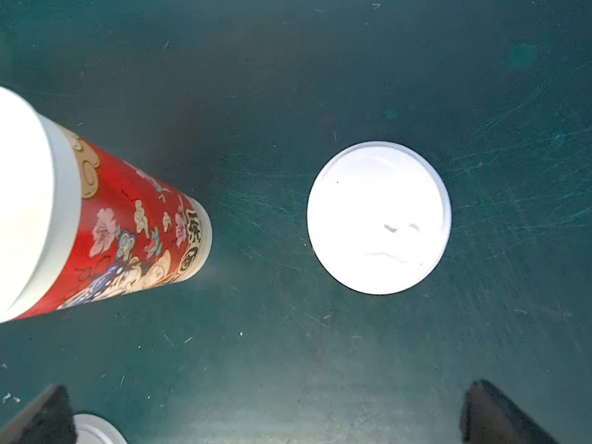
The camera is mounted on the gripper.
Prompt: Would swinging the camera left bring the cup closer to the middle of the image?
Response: Yes.

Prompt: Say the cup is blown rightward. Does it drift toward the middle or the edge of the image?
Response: The middle.

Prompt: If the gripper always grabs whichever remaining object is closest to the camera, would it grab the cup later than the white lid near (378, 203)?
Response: No.

